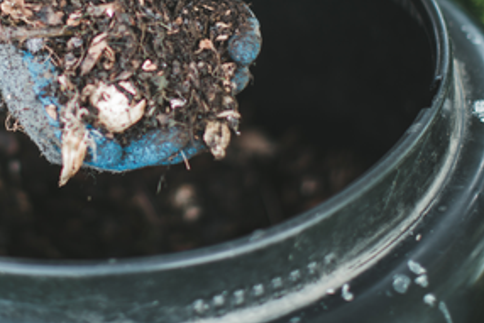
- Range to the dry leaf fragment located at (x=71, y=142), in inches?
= 29
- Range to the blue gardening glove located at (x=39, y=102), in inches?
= 31
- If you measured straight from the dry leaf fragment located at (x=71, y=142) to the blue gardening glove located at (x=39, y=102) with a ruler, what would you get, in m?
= 0.05
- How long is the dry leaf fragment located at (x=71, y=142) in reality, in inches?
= 2
